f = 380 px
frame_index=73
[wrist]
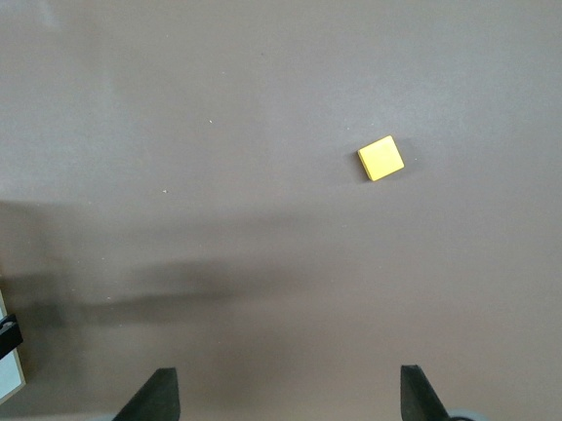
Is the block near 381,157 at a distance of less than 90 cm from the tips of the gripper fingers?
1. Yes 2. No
1. Yes
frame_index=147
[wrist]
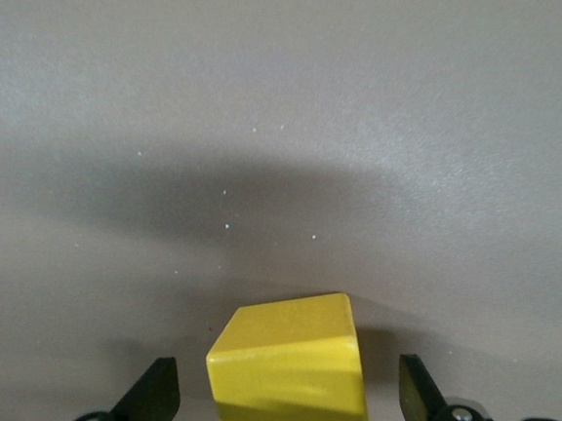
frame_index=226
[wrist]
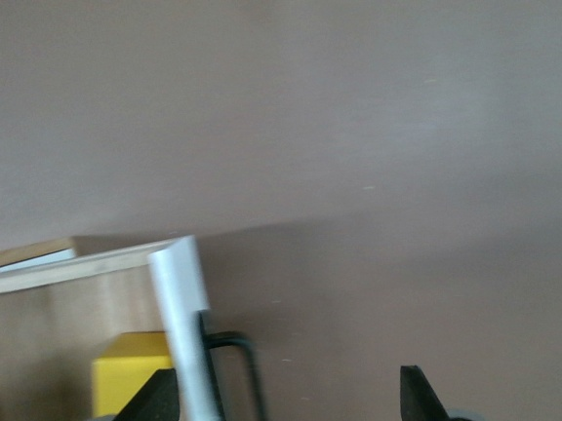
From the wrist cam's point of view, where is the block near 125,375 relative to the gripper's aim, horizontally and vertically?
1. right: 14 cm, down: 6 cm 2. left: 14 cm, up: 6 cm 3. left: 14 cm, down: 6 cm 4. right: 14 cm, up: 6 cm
3. left: 14 cm, down: 6 cm
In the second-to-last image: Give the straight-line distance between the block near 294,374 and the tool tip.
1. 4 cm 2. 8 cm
1. 4 cm
